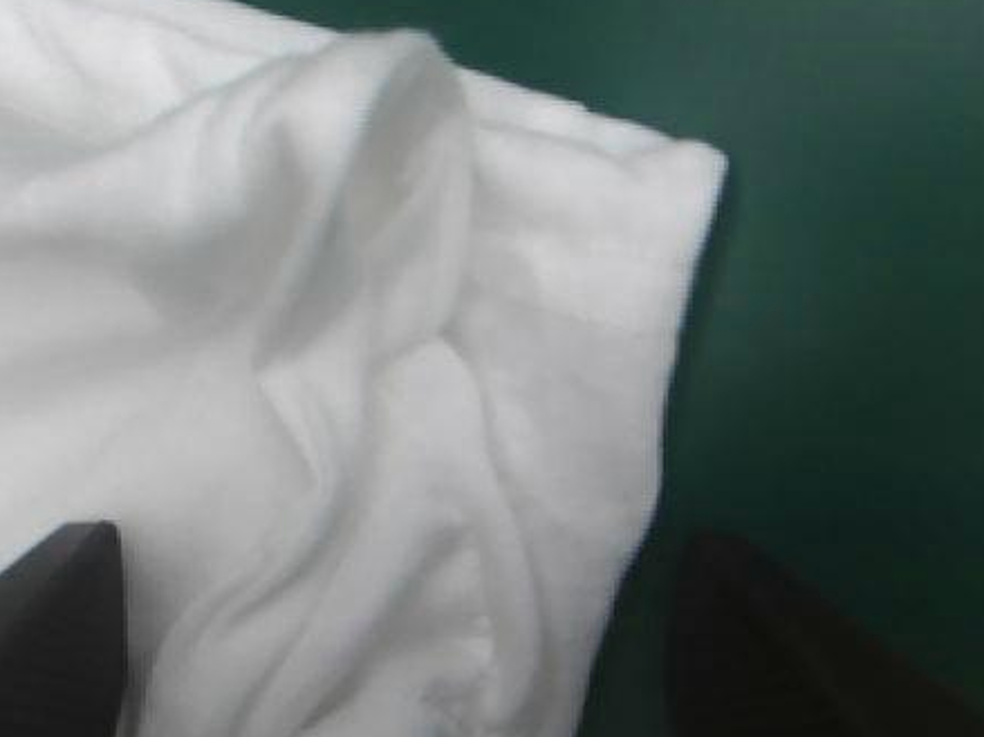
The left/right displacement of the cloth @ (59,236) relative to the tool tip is 3.9 centimeters to the left.
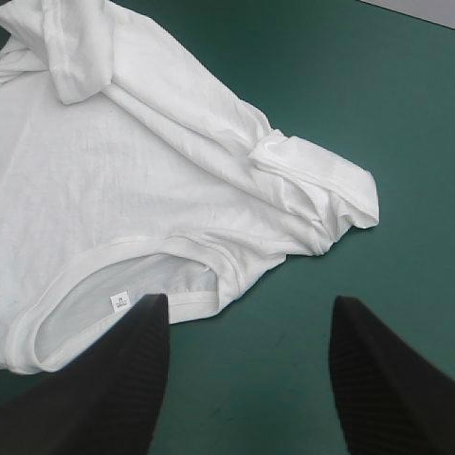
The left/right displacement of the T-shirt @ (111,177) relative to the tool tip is 13.9 centimeters to the left.
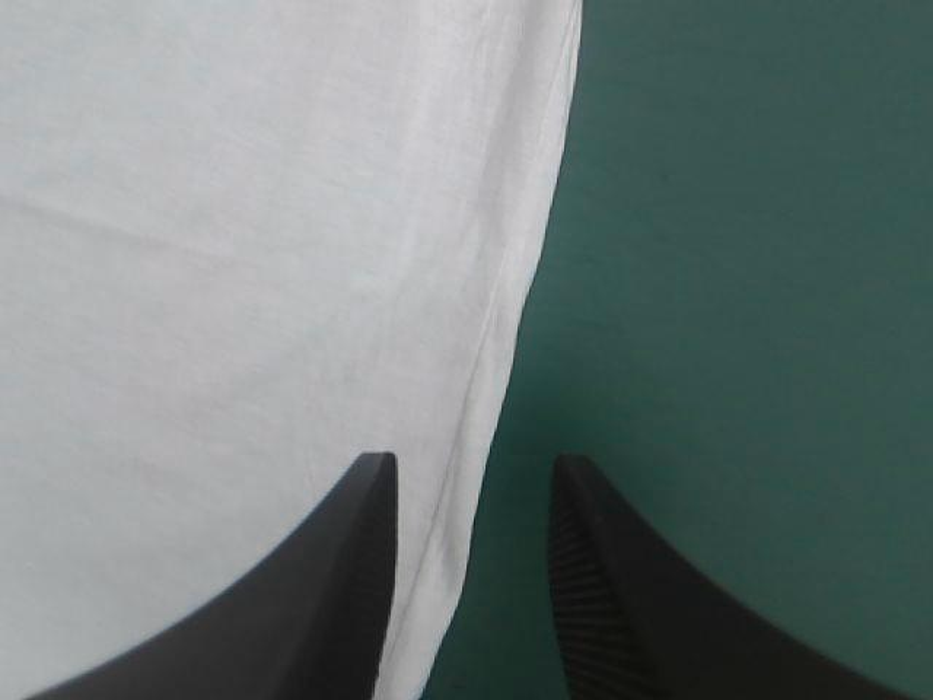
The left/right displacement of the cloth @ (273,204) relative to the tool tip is 6.8 centimeters to the left.
